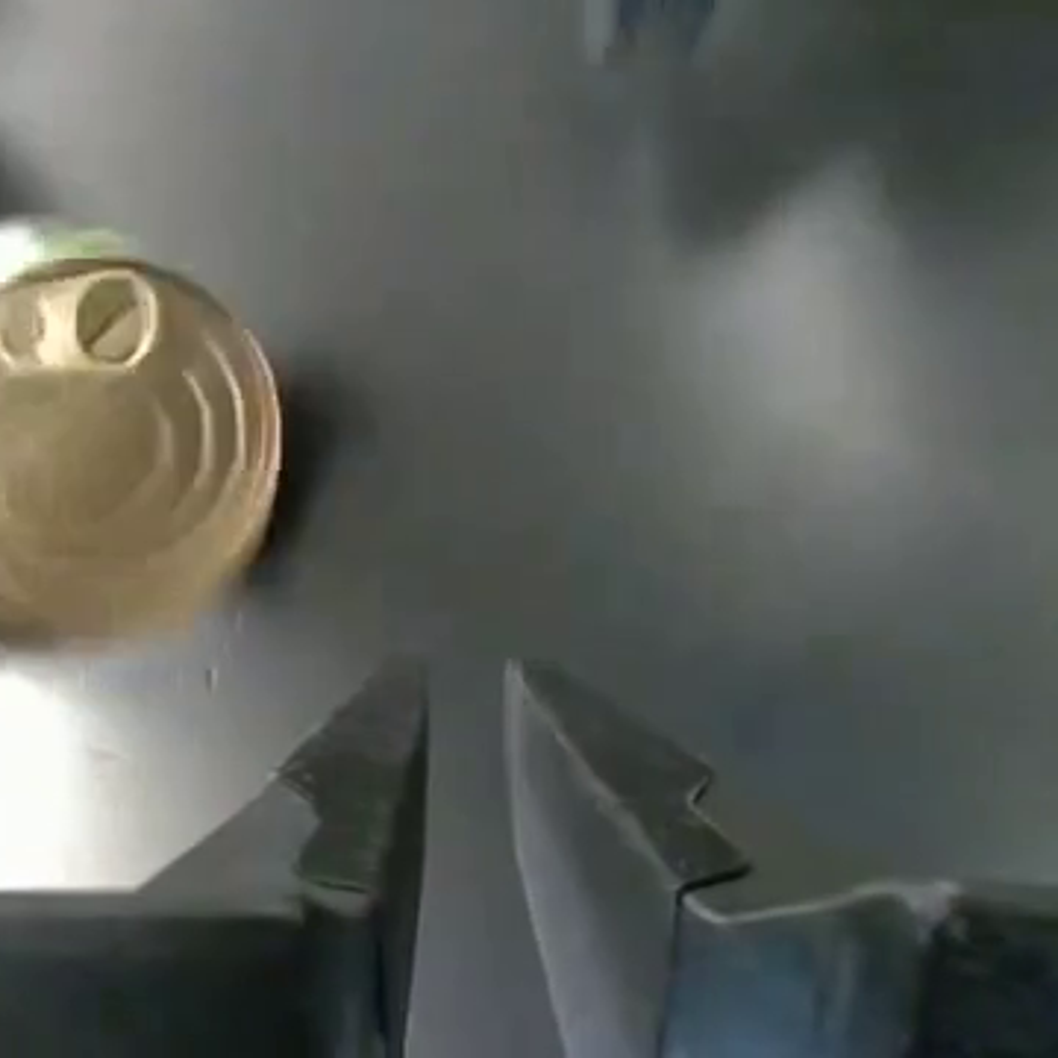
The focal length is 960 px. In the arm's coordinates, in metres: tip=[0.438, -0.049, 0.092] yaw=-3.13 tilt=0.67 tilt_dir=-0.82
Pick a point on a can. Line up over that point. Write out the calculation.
Can: pixel (60, 401)
Spot straight below the gripper: (657, 686)
Offset right in the image ~ -0.092 m
Offset up in the image ~ 0.054 m
Image right, in the arm's axes = (cos(yaw), sin(yaw)) = (cos(-3.13), sin(-3.13)) = (-1.000, -0.012)
Image up, in the arm's axes = (-sin(yaw), cos(yaw)) = (0.012, -1.000)
Move = offset right * image right + offset up * image up = -0.092 * (-1.000, -0.012) + 0.054 * (0.012, -1.000) = (0.093, -0.053) m
New position = tip + move = (0.438, -0.049) + (0.093, -0.053) = (0.531, -0.102) m
Length of the move = sqrt(0.093**2 + (-0.053)**2) = 0.107 m
Lined up to begin with (within 0.02 m)? 0.107 >= 0.02, so no
